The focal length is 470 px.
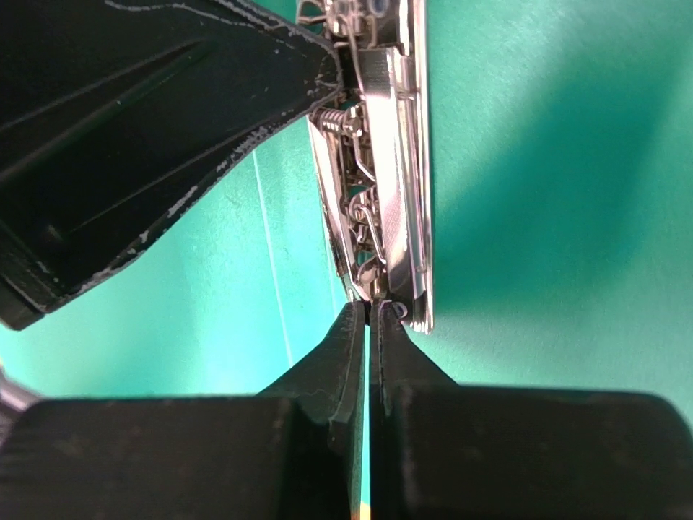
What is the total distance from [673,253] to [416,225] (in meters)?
0.061

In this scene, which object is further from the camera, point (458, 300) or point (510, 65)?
point (458, 300)

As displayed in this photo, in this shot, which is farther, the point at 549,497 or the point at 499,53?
the point at 499,53

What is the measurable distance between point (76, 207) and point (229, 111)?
0.037 meters

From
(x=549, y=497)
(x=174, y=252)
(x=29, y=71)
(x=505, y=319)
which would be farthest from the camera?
(x=174, y=252)

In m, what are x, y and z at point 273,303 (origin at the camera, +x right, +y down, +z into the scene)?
(-0.027, 0.017, 0.178)

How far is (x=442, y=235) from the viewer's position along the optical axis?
12.9cm

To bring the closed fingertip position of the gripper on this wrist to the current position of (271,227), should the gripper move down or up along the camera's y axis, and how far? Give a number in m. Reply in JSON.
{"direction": "up", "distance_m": 0.028}

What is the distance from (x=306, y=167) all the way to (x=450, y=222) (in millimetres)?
46

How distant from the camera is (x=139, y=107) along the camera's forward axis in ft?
0.298

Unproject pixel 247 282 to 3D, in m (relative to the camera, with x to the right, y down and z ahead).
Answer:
(-0.038, 0.009, 0.181)

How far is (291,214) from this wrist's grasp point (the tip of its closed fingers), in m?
0.039

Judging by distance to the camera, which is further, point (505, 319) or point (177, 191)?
point (505, 319)

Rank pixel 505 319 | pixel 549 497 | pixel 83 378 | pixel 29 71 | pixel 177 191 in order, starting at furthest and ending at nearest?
pixel 83 378 → pixel 505 319 → pixel 177 191 → pixel 29 71 → pixel 549 497

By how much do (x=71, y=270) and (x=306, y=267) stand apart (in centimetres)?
8.1

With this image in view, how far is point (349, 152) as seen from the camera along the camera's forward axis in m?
0.129

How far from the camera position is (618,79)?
0.303ft

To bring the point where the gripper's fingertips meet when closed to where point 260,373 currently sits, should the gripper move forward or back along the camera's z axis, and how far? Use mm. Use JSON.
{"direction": "forward", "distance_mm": 55}

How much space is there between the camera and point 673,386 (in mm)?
117

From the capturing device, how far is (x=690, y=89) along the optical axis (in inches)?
3.43

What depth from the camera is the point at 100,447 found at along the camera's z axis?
3.3cm

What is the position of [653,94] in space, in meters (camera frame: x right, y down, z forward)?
(0.062, -0.033, 0.090)

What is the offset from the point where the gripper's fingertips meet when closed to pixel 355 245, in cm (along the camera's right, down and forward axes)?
(-0.3, -2.1, -0.8)

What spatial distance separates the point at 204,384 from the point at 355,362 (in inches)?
6.34

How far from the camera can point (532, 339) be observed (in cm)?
13.1

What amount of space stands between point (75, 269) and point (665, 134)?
12.0 centimetres

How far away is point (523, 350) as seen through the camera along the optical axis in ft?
0.439
